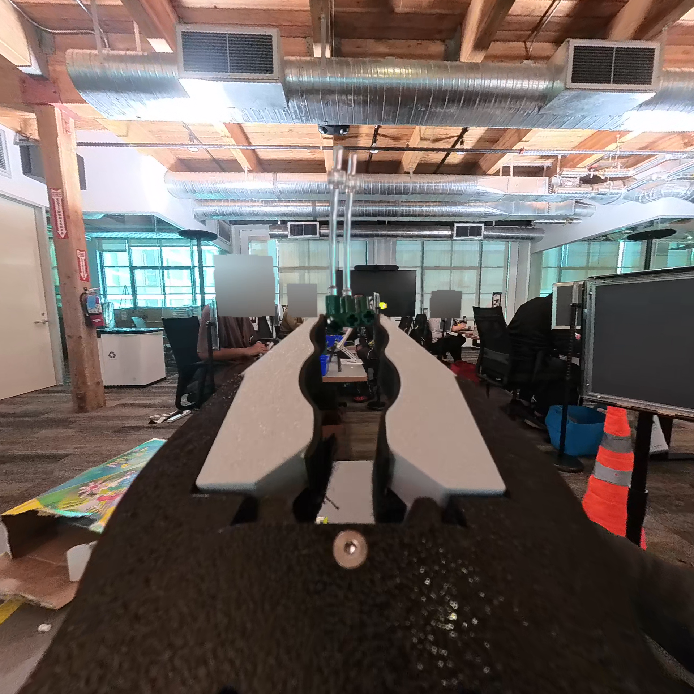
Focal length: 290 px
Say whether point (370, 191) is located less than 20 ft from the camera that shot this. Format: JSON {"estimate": true}
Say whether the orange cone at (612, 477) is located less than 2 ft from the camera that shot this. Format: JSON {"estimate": false}
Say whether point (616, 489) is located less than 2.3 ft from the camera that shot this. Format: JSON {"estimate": false}
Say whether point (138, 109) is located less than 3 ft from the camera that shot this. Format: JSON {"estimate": false}
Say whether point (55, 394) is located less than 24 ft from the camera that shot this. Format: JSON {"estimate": true}
